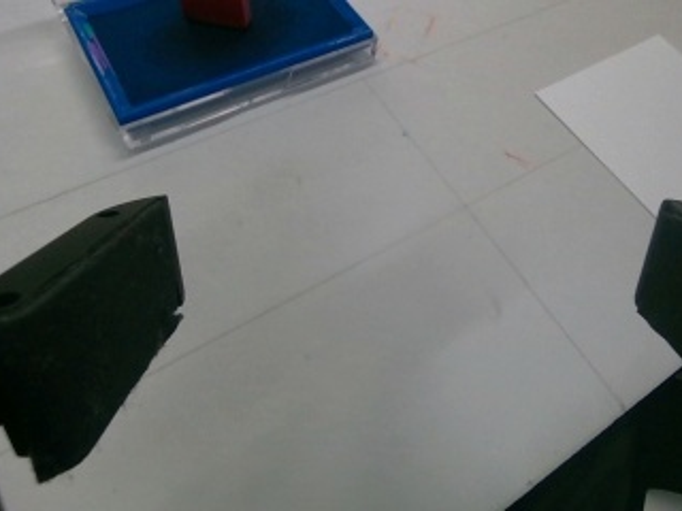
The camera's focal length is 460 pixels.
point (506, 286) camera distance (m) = 0.195
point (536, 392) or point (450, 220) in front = point (536, 392)
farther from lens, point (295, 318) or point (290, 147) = point (290, 147)
